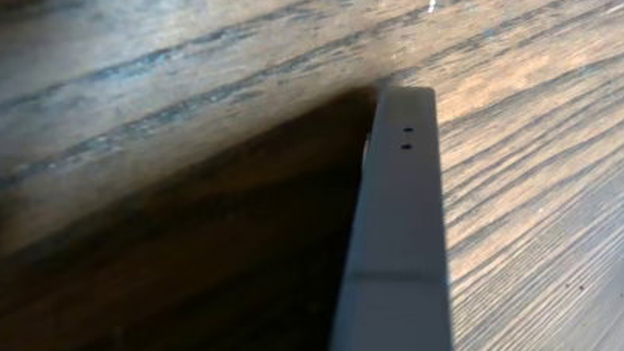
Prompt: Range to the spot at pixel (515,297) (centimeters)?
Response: 13.9 centimetres

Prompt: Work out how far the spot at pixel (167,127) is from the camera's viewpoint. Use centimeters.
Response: 5.9 centimetres

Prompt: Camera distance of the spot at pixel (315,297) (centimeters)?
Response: 8.3 centimetres

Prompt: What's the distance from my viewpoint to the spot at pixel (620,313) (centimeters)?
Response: 23.4 centimetres

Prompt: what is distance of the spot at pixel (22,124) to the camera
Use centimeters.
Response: 5.1 centimetres

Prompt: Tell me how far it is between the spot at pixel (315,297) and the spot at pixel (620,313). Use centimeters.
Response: 22.1 centimetres

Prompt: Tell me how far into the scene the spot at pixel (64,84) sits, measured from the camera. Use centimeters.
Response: 5.1 centimetres

